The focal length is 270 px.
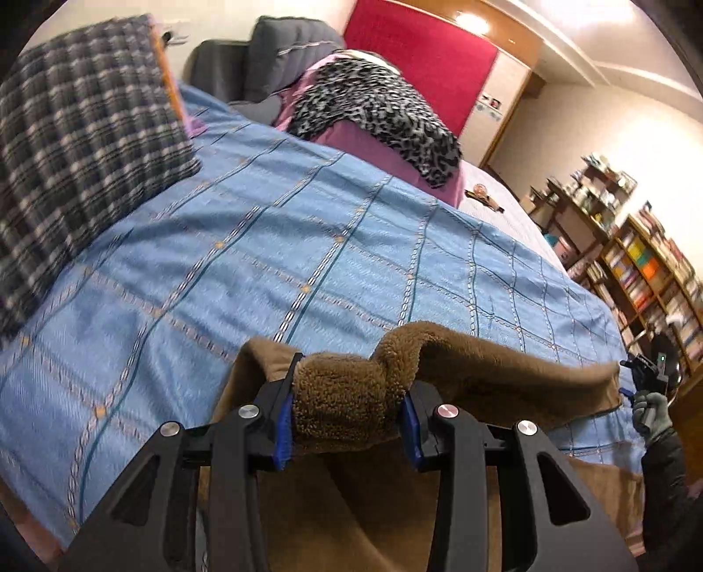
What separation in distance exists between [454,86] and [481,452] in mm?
3616

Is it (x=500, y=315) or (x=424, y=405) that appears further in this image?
(x=500, y=315)

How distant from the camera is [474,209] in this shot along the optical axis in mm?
1337

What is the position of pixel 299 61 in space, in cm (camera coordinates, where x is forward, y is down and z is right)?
(104.8, -122.1, -26.1)

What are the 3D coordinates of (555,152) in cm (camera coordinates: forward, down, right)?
(283.4, -212.3, 317.7)

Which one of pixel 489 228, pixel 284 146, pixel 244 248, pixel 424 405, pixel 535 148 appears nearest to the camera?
pixel 424 405

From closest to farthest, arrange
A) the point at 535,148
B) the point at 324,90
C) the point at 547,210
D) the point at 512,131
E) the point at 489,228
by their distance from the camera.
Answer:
the point at 489,228 → the point at 324,90 → the point at 547,210 → the point at 535,148 → the point at 512,131

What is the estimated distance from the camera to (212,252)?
0.310 metres

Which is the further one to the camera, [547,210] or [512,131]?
[512,131]

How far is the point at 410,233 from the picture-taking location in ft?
1.697

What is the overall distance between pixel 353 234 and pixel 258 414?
0.394 metres

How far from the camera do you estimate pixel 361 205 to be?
52.0 cm

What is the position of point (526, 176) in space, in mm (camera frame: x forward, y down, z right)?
(3563, -1932, 3021)

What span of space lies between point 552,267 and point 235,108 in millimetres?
1266

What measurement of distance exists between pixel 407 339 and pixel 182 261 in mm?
295

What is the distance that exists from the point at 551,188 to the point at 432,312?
3484 mm

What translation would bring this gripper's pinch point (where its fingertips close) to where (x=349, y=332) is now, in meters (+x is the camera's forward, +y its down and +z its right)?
(0.188, 0.015, 0.002)

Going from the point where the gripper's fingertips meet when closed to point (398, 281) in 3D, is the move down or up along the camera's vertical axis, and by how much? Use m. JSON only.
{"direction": "up", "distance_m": 0.048}

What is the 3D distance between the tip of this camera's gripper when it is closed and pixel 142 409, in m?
0.188

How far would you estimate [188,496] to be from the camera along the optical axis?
4.6 cm

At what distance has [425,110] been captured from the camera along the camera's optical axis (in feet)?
2.980

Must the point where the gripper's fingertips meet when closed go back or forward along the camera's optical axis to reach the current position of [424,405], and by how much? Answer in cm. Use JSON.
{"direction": "back", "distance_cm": 5.0}

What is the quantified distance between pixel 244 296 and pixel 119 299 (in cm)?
15.3

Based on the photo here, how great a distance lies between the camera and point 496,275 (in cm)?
54.8

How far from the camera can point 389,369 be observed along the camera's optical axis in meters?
0.092

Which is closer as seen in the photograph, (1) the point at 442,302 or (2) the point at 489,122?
(1) the point at 442,302

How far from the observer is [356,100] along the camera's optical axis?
85.7 cm
